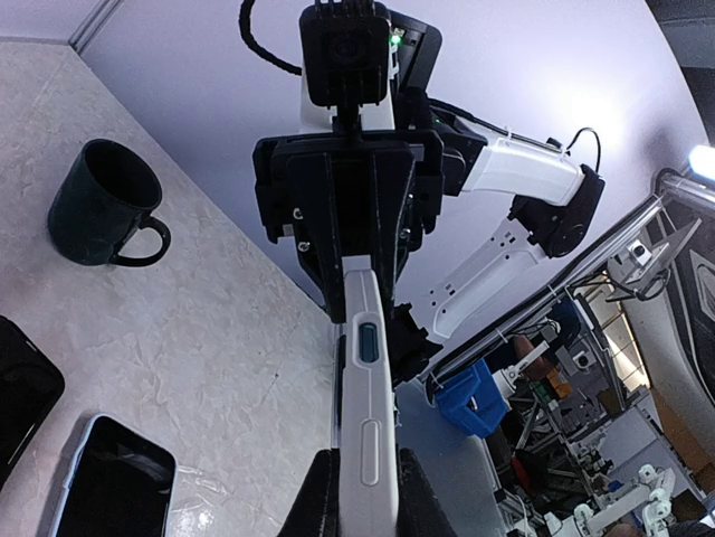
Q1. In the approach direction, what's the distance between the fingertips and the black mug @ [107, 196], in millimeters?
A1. 201 millimeters.

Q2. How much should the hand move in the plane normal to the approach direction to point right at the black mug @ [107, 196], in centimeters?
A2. Left: 19.8 centimeters, up: 2.3 centimeters.

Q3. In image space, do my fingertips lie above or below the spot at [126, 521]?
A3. Above.

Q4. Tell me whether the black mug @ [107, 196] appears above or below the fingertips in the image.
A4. Above.

